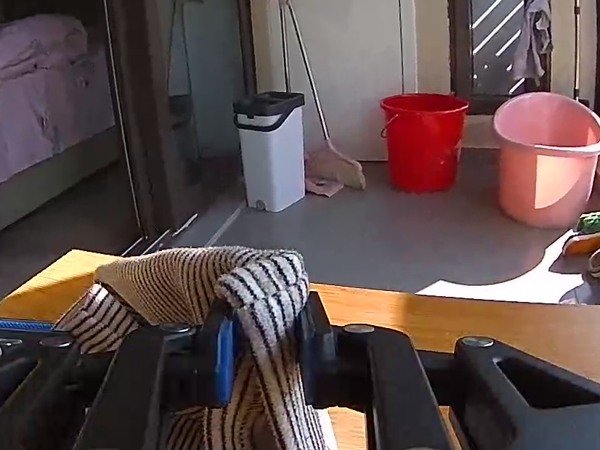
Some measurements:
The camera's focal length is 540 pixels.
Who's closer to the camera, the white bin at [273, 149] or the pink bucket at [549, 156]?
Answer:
pink bucket
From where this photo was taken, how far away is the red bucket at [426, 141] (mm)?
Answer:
1898
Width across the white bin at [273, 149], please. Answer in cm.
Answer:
23.5
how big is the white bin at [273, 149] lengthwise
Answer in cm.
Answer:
42.6
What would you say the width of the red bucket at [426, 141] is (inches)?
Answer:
11.1
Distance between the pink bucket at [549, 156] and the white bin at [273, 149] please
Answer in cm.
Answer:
91.4
